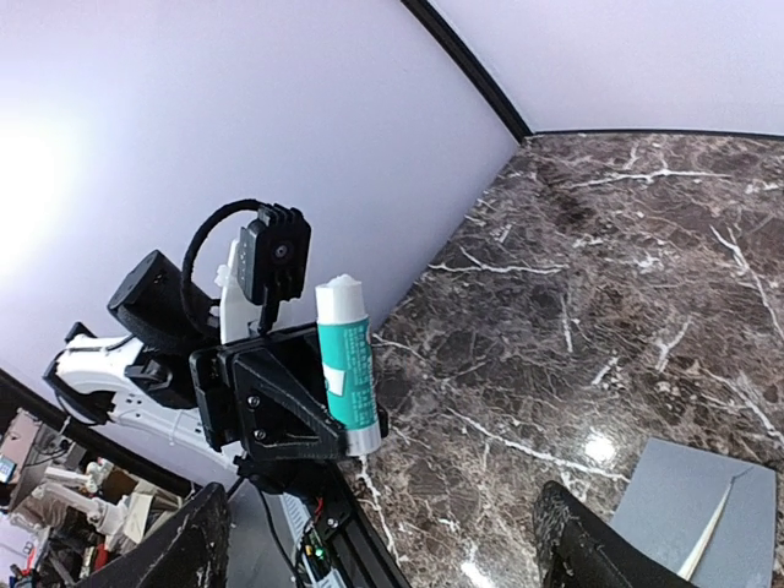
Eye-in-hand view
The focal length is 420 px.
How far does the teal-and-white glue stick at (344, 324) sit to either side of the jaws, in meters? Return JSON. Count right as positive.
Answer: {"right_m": -0.016}
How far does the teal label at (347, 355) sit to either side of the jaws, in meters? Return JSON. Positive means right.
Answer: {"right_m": -0.016}
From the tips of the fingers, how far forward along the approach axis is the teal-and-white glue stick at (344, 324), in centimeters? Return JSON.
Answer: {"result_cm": 9.8}
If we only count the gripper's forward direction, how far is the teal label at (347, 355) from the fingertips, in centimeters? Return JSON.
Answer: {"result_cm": 9.3}
